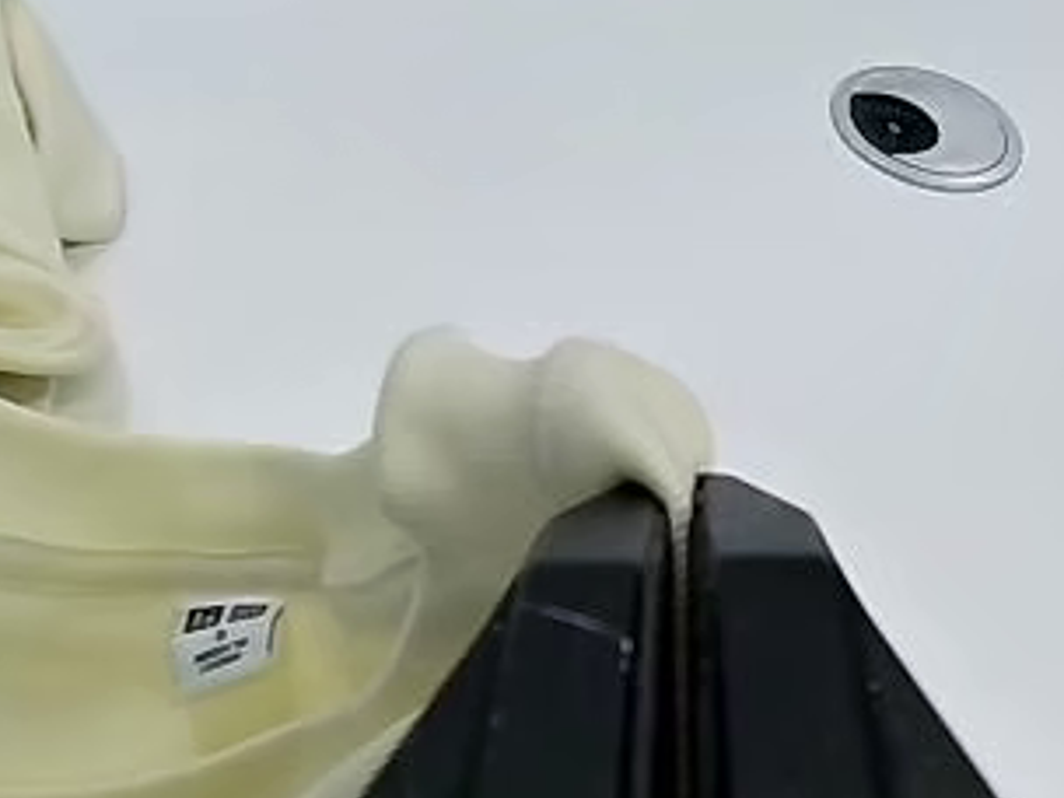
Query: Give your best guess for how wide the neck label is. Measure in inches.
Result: 0.6
